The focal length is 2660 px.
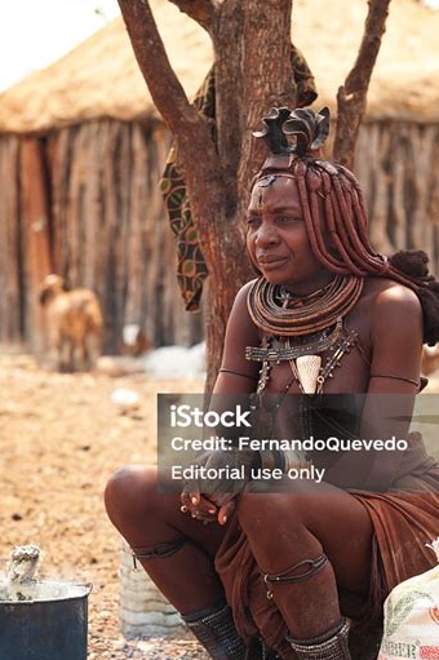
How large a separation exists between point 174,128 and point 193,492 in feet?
8.82

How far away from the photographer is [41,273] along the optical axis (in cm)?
2539

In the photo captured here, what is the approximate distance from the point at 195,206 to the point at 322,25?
51.2 feet

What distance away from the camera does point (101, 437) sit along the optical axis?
53.6ft

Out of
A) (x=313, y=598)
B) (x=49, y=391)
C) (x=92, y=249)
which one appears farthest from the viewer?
(x=92, y=249)

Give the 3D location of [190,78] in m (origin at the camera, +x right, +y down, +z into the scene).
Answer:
(-0.24, -2.07, 21.83)

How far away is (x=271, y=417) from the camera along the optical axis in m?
6.76

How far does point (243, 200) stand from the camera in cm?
849

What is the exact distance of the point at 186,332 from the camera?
2324 centimetres

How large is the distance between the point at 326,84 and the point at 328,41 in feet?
5.04

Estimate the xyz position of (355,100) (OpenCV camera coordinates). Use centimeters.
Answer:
(48, -81, 936)

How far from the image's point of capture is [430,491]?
21.8 ft

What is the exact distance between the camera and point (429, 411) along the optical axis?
57.4 feet

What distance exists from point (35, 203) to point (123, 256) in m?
1.56

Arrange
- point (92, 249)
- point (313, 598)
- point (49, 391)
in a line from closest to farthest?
point (313, 598), point (49, 391), point (92, 249)

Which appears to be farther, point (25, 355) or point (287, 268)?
point (25, 355)

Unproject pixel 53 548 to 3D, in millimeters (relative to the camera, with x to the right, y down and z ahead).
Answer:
(-698, 918, 11219)

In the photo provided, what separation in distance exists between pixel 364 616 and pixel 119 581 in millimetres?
2901

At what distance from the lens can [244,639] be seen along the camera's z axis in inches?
266

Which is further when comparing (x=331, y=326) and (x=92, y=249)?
(x=92, y=249)

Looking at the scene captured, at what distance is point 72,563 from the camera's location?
10.7 metres

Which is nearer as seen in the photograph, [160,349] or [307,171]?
[307,171]

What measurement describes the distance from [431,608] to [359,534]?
0.33m
